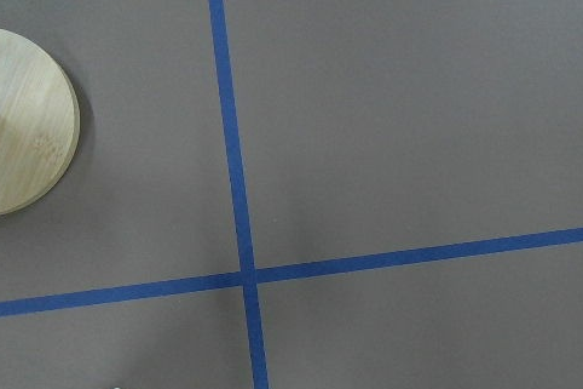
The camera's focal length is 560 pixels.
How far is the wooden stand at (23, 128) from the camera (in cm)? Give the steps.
Actual size ≈ 11.3 cm
Edges: (23, 38), (23, 206)
Size in pixels = 206 − 38 = 168 px
Depth = focal length × actual size ÷ size in pixels = 560 × 11.3 ÷ 168 = 37.7 cm
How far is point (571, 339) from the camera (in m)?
0.405
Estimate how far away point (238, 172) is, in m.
0.393
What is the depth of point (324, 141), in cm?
39.9
